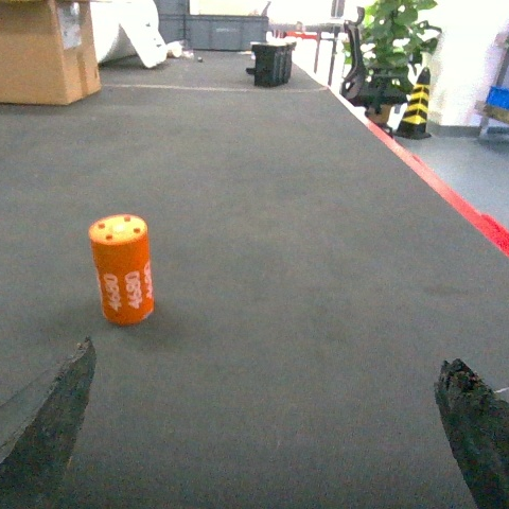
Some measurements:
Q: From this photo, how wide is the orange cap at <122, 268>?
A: For the orange cap at <122, 268>, the width is 0.042 m.
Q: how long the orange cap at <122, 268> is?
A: The overall length of the orange cap at <122, 268> works out to 0.093 m.
